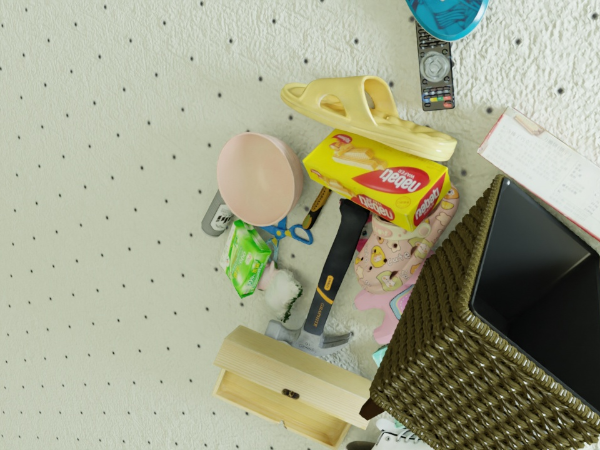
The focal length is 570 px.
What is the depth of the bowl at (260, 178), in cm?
92.8
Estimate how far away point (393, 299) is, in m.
0.83
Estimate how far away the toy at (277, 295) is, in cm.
99.9
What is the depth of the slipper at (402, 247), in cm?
80.1
